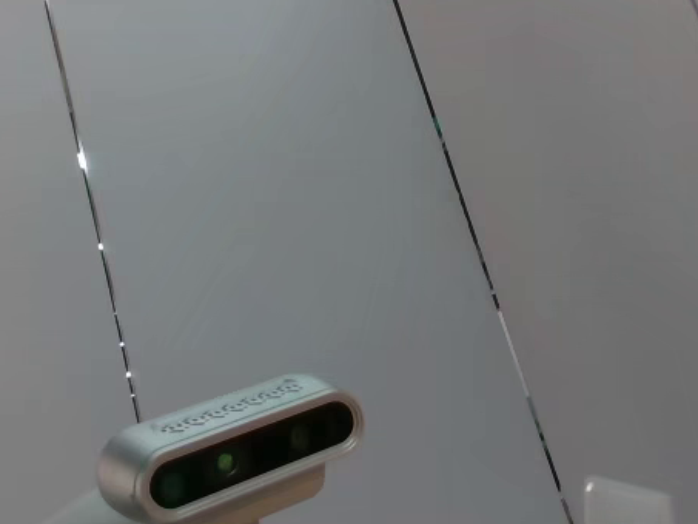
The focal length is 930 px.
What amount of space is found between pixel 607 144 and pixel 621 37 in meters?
0.095

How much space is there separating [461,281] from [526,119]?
196 millimetres

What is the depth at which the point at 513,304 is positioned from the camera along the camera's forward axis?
101.6cm

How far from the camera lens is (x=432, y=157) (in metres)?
1.065

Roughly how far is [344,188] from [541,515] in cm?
40.0

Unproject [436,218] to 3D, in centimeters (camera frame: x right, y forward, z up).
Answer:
(9.9, 104.5, 4.9)

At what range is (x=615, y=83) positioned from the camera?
2.683 ft

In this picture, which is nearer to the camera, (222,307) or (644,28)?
(644,28)

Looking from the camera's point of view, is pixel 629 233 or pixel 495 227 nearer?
pixel 629 233

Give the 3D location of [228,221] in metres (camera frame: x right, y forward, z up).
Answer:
(-0.126, 0.972, 0.043)

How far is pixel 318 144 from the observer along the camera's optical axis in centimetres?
102.9

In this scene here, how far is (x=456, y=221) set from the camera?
105.2cm

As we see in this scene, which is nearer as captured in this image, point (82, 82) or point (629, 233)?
point (629, 233)

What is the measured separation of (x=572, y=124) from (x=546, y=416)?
315 millimetres

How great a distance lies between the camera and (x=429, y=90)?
109.9 cm

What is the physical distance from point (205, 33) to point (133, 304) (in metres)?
0.319

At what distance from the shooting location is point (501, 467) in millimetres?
980

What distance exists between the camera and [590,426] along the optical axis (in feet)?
3.052

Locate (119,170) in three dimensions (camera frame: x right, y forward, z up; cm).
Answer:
(-23.4, 95.1, 9.4)

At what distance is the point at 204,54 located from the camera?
1019mm

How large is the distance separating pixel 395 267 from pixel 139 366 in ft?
0.954
